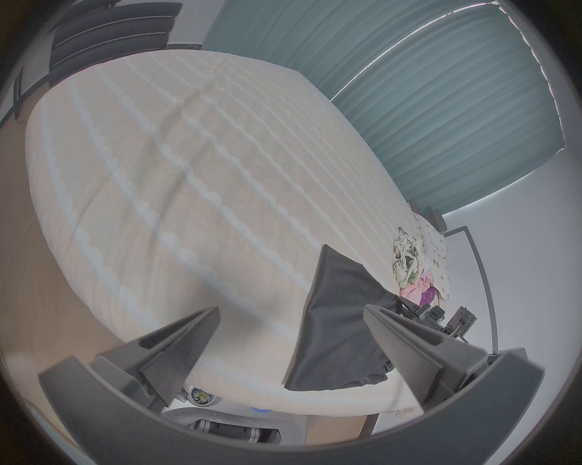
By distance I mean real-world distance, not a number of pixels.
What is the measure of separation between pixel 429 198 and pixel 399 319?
2.031 metres

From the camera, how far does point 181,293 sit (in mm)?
135

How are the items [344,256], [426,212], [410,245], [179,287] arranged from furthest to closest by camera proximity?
1. [426,212]
2. [410,245]
3. [344,256]
4. [179,287]

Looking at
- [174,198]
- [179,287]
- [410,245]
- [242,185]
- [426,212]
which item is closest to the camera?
[179,287]

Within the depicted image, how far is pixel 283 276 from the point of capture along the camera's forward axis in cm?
21.6

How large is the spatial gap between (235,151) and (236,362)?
0.302 m

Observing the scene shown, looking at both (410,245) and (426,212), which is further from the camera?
(426,212)

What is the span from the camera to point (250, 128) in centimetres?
28.3

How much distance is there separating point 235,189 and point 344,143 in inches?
24.54

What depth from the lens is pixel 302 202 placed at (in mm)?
297

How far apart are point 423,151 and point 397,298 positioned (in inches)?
59.45

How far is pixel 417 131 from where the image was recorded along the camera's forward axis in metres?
1.000

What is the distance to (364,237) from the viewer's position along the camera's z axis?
40.8 cm

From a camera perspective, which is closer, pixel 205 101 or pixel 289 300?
pixel 289 300

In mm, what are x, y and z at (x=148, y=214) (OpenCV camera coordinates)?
(-156, -20, 136)

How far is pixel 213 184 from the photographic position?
199 millimetres

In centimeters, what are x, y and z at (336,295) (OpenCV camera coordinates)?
(7.6, 10.3, 24.4)

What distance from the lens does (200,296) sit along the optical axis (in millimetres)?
145

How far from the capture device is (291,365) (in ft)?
0.559

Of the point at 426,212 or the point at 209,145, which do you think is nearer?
the point at 209,145

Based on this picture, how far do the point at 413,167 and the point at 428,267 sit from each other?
1.276 m

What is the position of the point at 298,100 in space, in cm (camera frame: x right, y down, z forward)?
(3.4, -53.6, 52.1)

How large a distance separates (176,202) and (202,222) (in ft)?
0.132
